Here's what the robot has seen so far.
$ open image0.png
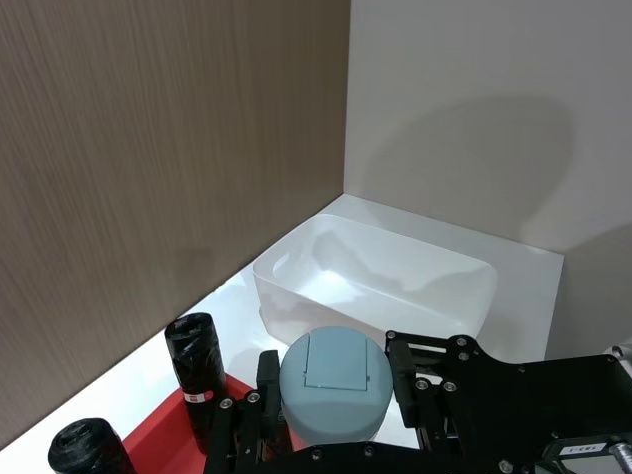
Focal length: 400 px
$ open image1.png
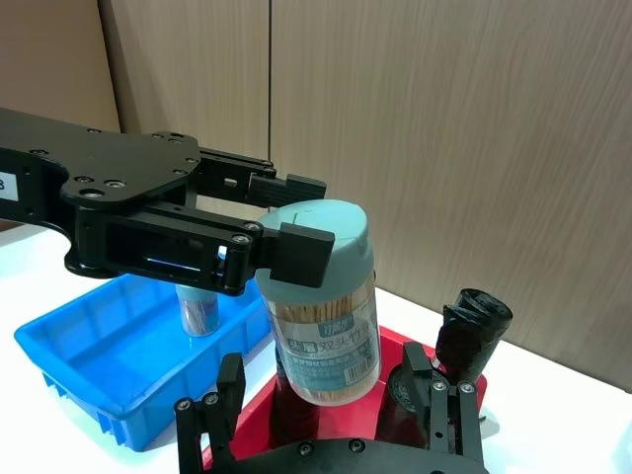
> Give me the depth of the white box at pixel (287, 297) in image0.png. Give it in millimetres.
509 millimeters
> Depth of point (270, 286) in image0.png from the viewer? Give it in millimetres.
516 millimeters
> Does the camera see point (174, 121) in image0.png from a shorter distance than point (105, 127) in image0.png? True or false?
false
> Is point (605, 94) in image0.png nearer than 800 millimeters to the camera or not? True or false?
true
